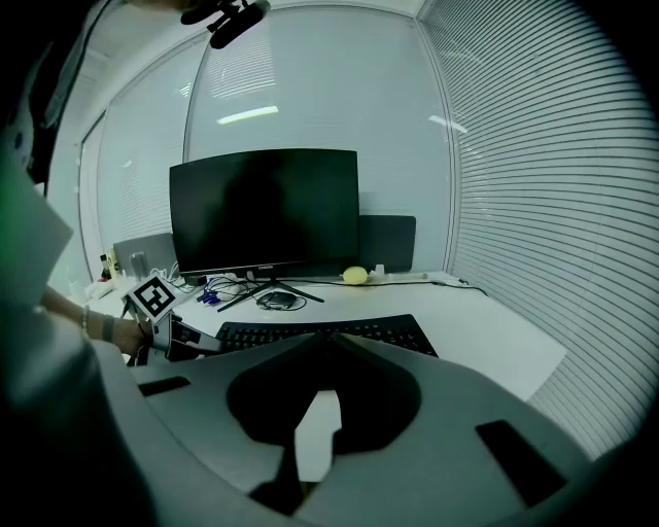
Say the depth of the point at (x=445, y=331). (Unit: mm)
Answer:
Approx. 307 millimeters
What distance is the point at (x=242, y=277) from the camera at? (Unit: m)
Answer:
Approx. 0.608 meters
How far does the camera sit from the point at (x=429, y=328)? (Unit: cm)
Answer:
Approx. 32.5 centimeters
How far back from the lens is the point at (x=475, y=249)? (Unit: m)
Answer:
Approx. 0.507 meters
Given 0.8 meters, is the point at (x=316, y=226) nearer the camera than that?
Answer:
Yes
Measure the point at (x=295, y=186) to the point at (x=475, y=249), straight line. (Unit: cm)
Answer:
Approx. 72.8 centimeters
